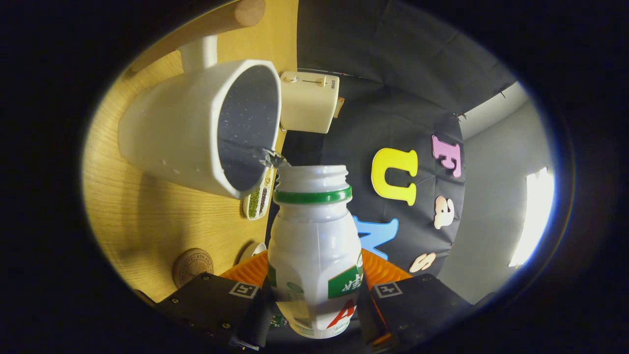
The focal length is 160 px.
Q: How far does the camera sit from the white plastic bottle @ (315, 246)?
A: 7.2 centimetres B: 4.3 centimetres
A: A
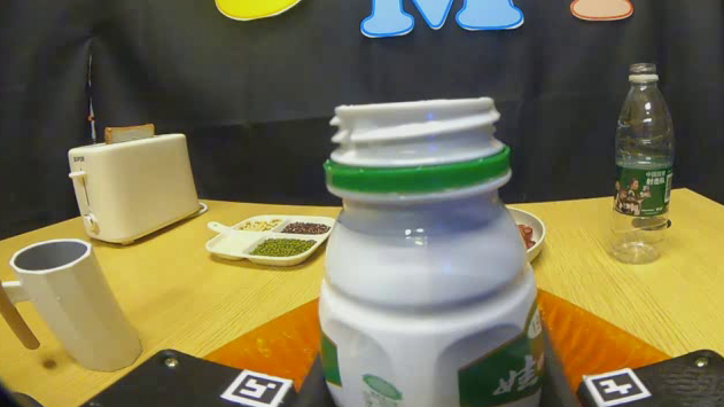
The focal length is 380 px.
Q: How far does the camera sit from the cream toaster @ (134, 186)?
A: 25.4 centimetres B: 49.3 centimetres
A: B
